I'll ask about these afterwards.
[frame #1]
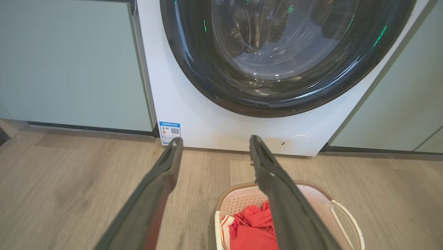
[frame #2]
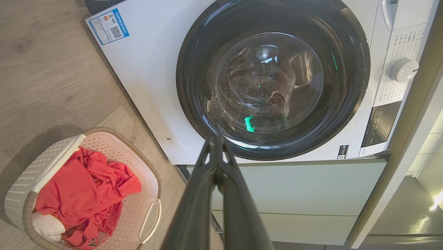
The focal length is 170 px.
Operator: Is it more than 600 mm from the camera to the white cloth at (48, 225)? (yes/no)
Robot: no
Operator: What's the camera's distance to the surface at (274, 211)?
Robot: ~886 mm
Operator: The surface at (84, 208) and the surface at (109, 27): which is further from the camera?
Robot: the surface at (109, 27)
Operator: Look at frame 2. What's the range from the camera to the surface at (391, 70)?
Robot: ~364 mm
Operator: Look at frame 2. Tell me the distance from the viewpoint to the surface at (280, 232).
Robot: ~1037 mm
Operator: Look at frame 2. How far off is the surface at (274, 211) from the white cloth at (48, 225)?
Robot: ~892 mm
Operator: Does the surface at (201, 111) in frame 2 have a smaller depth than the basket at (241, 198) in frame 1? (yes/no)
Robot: no
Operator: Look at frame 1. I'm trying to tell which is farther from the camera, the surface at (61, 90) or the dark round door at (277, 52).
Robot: the surface at (61, 90)
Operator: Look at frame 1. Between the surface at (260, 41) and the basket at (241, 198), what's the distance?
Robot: ~392 mm
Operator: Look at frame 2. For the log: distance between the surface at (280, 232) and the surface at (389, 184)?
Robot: ~710 mm
